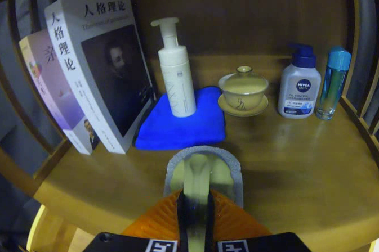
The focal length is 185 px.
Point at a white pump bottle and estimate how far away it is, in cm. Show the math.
Location: (177, 74)
Opposite edges: (160, 70), (189, 64)
Span in pixels = √((189 − 160)² + (70 − 64)²) = 30 px
Real span ≈ 4.4 cm
Distance = focal length × real span / span in pixels = 185 × 4.4 / 30 = 27.1 cm
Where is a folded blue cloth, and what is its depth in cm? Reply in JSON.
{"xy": [195, 129], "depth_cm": 27.0}
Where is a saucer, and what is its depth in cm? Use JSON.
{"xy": [244, 113], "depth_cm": 29.2}
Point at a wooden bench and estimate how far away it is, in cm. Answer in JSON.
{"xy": [302, 173], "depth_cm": 20.5}
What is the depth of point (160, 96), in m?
0.390
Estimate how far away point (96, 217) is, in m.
0.177
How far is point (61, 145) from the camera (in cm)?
27.4
